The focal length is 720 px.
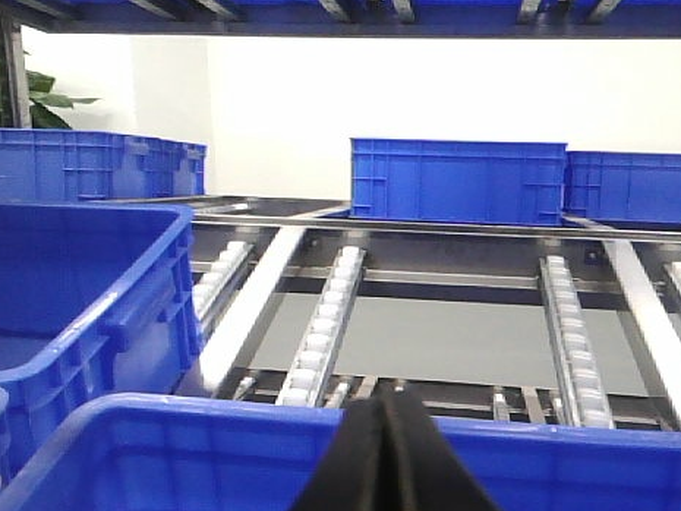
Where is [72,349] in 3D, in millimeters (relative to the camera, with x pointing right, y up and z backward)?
(-192, -67, -529)

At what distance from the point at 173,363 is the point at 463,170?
87.9 cm

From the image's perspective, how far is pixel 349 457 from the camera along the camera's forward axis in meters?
0.092

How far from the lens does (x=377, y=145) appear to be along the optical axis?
4.795ft

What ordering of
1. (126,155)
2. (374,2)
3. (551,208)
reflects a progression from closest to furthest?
(551,208) < (126,155) < (374,2)

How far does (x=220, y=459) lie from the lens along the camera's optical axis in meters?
0.451

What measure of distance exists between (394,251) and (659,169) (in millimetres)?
933

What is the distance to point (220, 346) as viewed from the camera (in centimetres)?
79.1

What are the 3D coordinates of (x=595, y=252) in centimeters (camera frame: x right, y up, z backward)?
(37.7, 0.4, -105.6)

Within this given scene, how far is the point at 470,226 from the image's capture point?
111.0 cm

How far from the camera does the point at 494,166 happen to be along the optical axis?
4.705 feet

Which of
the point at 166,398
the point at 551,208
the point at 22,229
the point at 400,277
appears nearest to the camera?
the point at 166,398

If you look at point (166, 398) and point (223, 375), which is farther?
point (223, 375)

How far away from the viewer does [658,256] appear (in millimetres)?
1039

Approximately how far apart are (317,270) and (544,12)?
48.68 inches

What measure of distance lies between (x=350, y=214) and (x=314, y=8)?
0.829m

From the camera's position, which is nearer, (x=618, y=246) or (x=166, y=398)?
(x=166, y=398)

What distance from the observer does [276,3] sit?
6.655 ft

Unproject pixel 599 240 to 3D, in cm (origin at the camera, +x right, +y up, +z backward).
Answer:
(38.3, 2.2, -105.4)

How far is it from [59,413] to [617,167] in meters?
1.526

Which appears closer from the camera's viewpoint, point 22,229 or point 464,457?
point 464,457

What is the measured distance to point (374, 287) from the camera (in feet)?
3.643

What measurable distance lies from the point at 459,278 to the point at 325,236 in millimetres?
216
